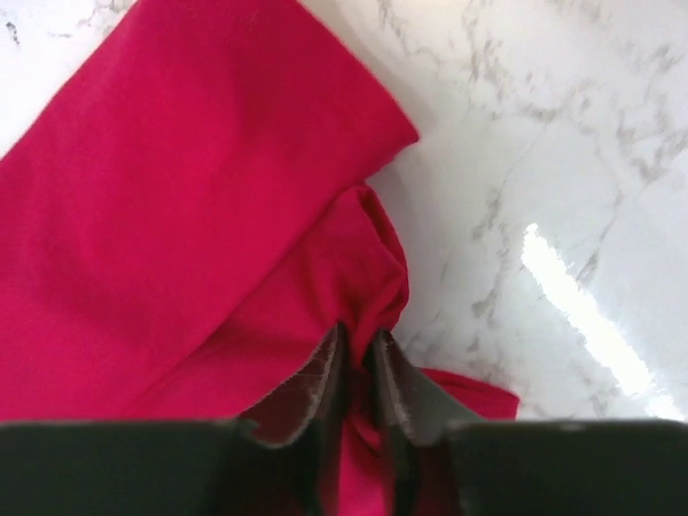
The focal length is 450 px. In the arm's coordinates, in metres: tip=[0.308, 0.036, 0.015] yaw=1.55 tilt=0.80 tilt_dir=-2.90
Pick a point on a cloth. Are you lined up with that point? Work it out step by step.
Cloth: pixel (195, 226)
Where the gripper would land, going straight down: (358, 338)
Error right in the picture ≈ -0.058 m
Error up in the picture ≈ 0.037 m
Picture right, in the arm's axes = (cos(yaw), sin(yaw)) = (cos(1.55), sin(1.55)) = (0.021, 1.000)
Picture up, in the arm's axes = (-sin(yaw), cos(yaw)) = (-1.000, 0.021)
Move = error right × picture right + error up × picture up = -0.058 × (0.021, 1.000) + 0.037 × (-1.000, 0.021) = (-0.038, -0.057) m
Goal = tip + move = (0.308, 0.036) + (-0.038, -0.057) = (0.270, -0.021) m
Distance to move = √((-0.038)² + (-0.057)²) = 0.069 m
Lined up (within 0.02 m)? 0.069 ≥ 0.02, so no
